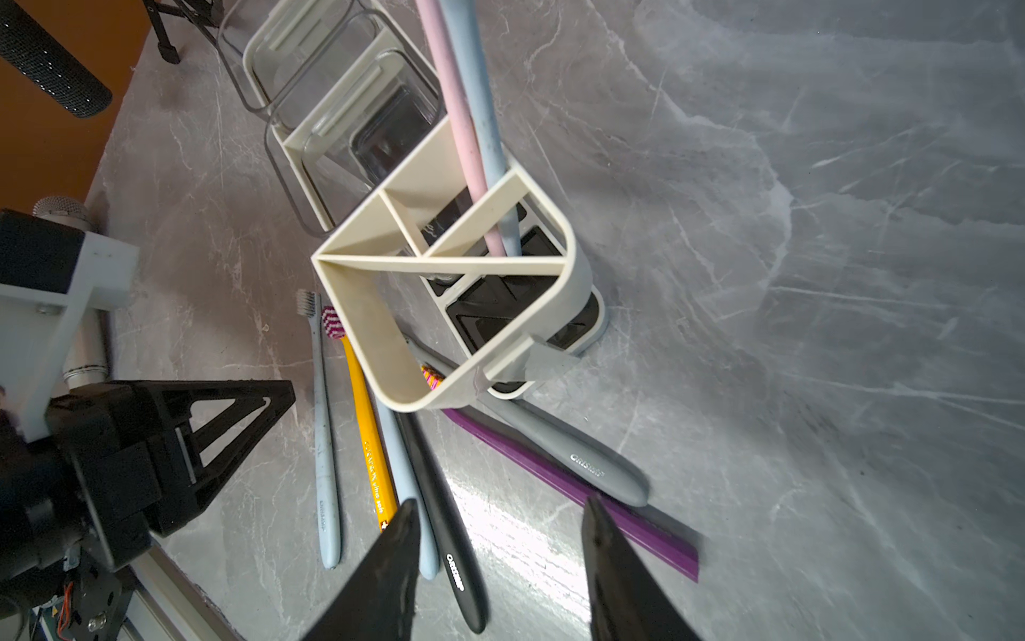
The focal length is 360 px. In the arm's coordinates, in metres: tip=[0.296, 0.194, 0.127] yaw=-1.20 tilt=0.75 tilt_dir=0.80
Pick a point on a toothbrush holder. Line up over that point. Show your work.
Toothbrush holder: at (361, 322)
Where the gripper would land: (575, 455)
Error right in the image ~ -0.058 m
Error up in the image ~ 0.054 m
Image right, in the arm's axes = (cos(yaw), sin(yaw)) = (cos(-1.20), sin(-1.20)) = (0.362, -0.932)
Image up, in the arm's axes = (-sin(yaw), cos(yaw)) = (0.932, 0.362)
Move = error right * image right + error up * image up = -0.058 * (0.362, -0.932) + 0.054 * (0.932, 0.362) = (0.029, 0.074) m
Target = tip + move = (0.296, 0.194) + (0.029, 0.074) = (0.325, 0.268) m
Distance to move = sqrt(0.029**2 + 0.074**2) = 0.079 m
Lined up already (within 0.02 m)? 0.079 >= 0.02, so no
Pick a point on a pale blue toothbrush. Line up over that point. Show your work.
Pale blue toothbrush: at (483, 107)
Where the gripper would land: (575, 455)
Error right in the image ~ 0.006 m (measured parallel to the ground, though from here the point appears left of the landing spot)
Error up in the image ~ 0.091 m
Image right, in the arm's axes = (cos(yaw), sin(yaw)) = (cos(-1.20), sin(-1.20)) = (0.362, -0.932)
Image up, in the arm's axes = (-sin(yaw), cos(yaw)) = (0.932, 0.362)
Move = error right * image right + error up * image up = 0.006 * (0.362, -0.932) + 0.091 * (0.932, 0.362) = (0.087, 0.027) m
Target = tip + move = (0.296, 0.194) + (0.087, 0.027) = (0.383, 0.221) m
Distance to move = sqrt(0.087**2 + 0.027**2) = 0.091 m
Lined up already (within 0.02 m)? 0.091 >= 0.02, so no
